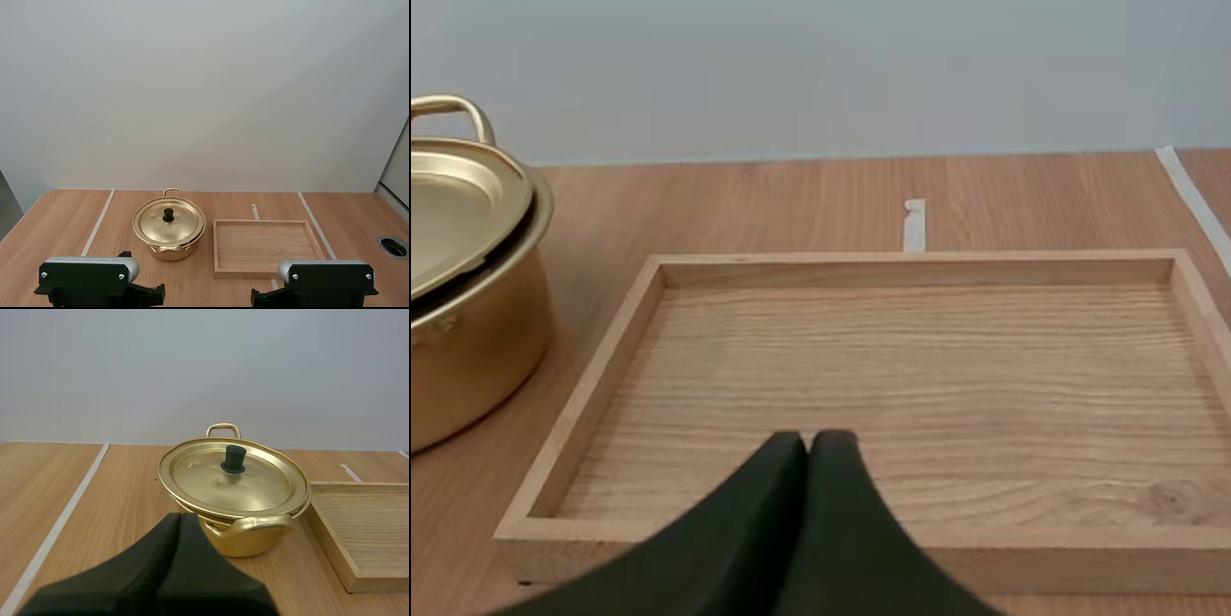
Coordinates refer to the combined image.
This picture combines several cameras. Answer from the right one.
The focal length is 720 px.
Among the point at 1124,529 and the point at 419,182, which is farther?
the point at 419,182

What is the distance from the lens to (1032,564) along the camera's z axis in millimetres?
219

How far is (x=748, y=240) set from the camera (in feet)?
1.347

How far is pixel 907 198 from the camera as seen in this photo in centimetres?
42.9

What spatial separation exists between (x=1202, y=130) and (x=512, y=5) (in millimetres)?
436

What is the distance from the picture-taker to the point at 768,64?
1.456 ft

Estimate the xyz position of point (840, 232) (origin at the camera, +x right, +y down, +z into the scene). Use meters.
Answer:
(0.012, -0.043, 0.406)

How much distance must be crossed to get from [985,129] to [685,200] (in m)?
0.195

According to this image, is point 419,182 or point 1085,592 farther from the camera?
point 419,182

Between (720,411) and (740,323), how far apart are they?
54mm

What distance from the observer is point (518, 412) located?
32.0 centimetres

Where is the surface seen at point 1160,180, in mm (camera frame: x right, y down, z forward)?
(205, -77, 414)

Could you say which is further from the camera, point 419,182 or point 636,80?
point 636,80

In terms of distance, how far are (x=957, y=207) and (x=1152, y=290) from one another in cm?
13.0

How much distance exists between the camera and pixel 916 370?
301 millimetres

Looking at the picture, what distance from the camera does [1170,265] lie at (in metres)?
0.318

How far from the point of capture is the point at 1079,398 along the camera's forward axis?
0.277 m
